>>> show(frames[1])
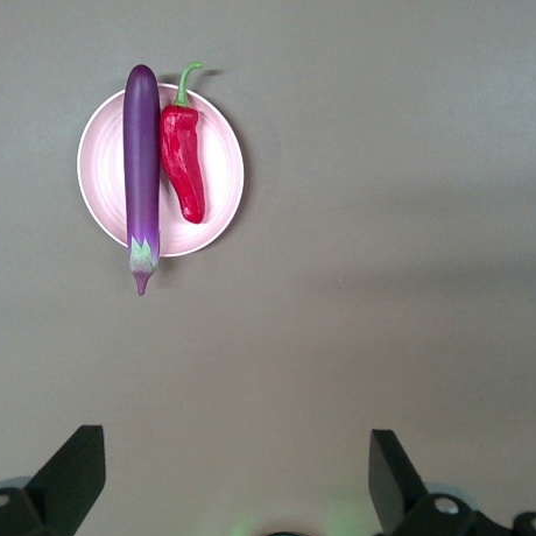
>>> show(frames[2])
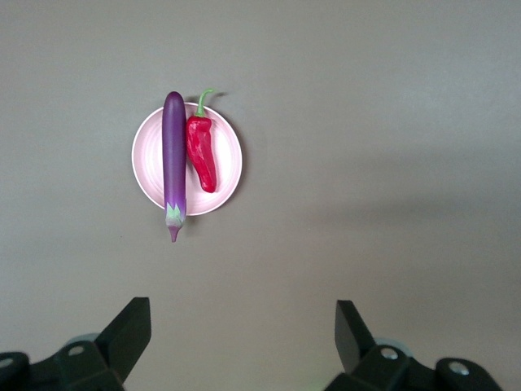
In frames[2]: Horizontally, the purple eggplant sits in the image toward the left.
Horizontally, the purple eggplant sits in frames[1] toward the left.
